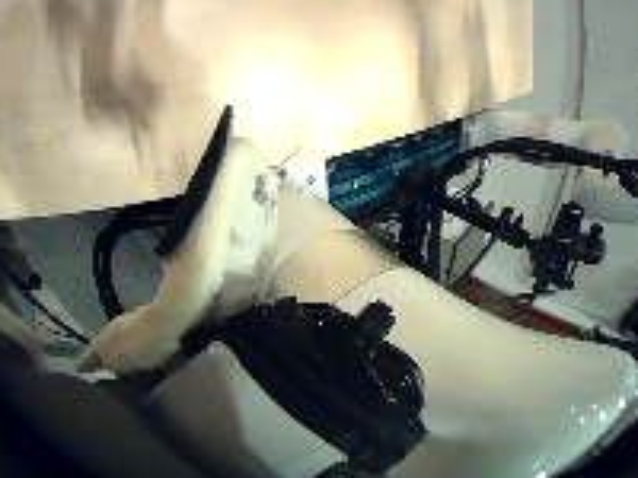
The point at (307, 285) appears at a camera distance of 13.4 cm.
distance from the point at (307, 285) to the point at (129, 94) is roughly 15.3 cm
Between the point at (129, 94) and the point at (295, 36), the more distant from the lens is the point at (295, 36).
Between the point at (263, 7) and the point at (547, 87), the lens is nearest to the point at (263, 7).
The camera is separated from the point at (326, 221) by 16.9 cm.
